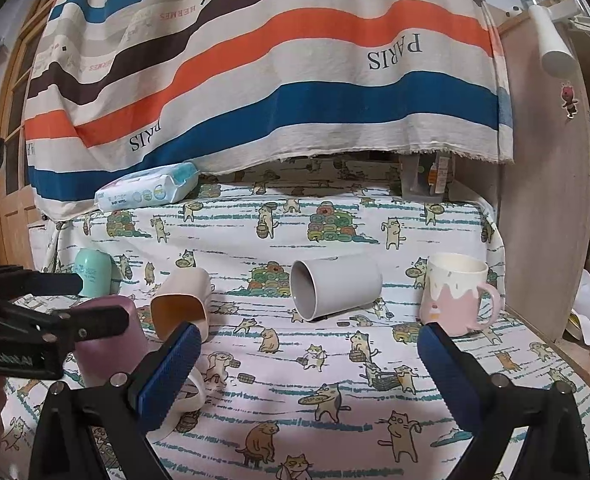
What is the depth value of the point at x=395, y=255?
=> 397 millimetres
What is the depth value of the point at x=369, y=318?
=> 357 millimetres
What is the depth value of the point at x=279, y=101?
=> 342 millimetres
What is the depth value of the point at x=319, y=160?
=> 534 millimetres
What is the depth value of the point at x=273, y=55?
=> 332 millimetres
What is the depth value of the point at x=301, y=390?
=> 216 millimetres
